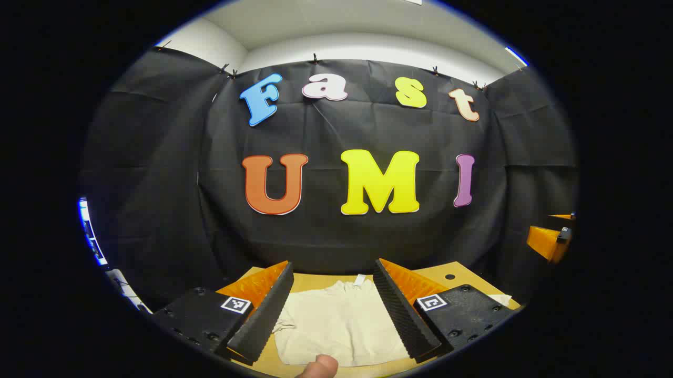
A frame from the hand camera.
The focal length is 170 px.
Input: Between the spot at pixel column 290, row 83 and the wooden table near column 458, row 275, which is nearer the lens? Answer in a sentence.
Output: In the depth comparison of the wooden table near column 458, row 275 and the spot at pixel column 290, row 83, the closer one is the wooden table near column 458, row 275.
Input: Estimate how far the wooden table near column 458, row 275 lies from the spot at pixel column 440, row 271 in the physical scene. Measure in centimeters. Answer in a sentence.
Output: The distance from the spot at pixel column 440, row 271 to the wooden table near column 458, row 275 is 10.0 cm.
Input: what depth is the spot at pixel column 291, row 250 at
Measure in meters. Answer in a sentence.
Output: The spot at pixel column 291, row 250 is at a depth of 0.692 m.
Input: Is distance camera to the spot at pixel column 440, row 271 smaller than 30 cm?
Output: no
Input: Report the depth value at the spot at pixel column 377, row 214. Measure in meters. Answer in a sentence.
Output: The distance between the lens and the spot at pixel column 377, row 214 is 0.672 m.
